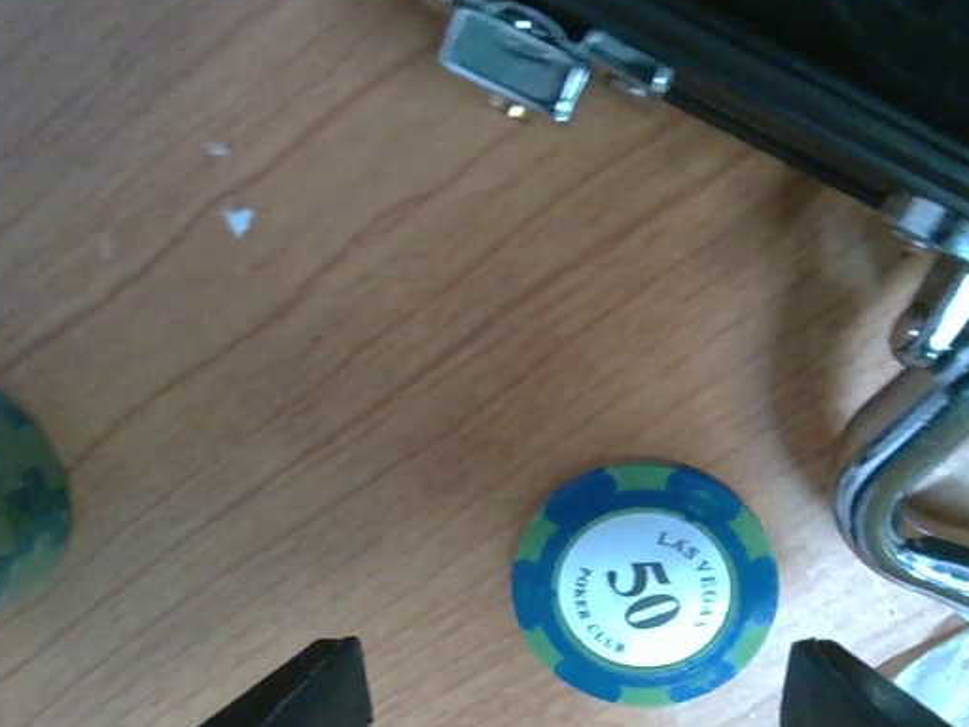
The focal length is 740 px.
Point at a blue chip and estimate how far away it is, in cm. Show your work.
Pixel: (644, 574)
Edges: (513, 584), (776, 584)
Apparent size = 776 - 513 = 263 px
Real size: about 3.9 cm
Depth = focal length * real size / apparent size = 740 * 3.9 / 263 = 11.0 cm
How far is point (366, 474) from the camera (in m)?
0.11
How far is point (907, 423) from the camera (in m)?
0.08
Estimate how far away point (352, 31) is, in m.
0.10
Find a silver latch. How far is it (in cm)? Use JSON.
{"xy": [506, 46], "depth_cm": 6.7}
